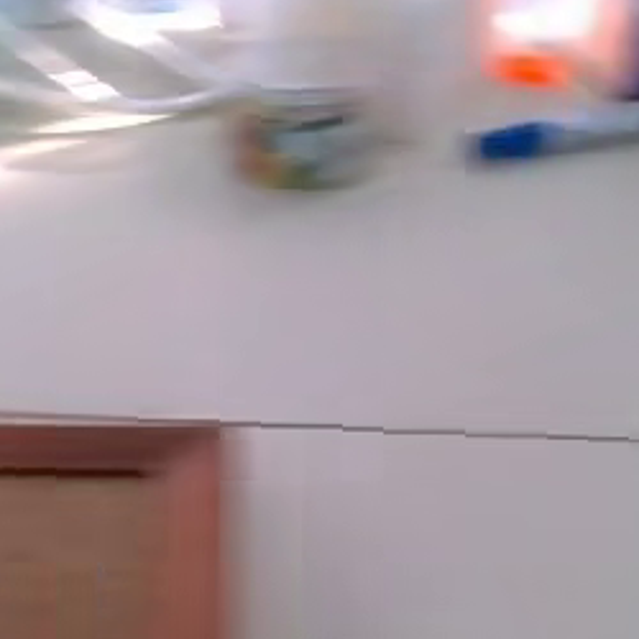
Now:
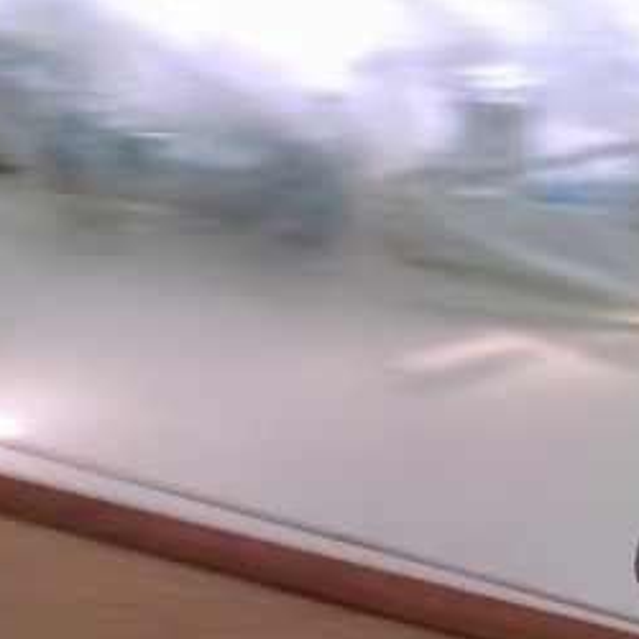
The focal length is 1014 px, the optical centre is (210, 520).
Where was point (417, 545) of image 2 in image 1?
out of view
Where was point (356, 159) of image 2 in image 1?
out of view
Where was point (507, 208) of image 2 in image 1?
out of view
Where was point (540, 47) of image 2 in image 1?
out of view
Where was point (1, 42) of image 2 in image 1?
out of view
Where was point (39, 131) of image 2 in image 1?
out of view
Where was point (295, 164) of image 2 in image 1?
out of view
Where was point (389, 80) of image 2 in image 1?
out of view
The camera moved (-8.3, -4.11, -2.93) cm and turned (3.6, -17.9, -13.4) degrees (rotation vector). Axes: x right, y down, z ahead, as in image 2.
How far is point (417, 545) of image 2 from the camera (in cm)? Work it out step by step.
Same point in image 1: out of view, so can't triangulate
Estimated depth ≈ 33.5 cm
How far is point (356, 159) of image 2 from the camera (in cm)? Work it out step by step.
Same point in image 1: out of view, so can't triangulate
Estimated depth ≈ 48.2 cm
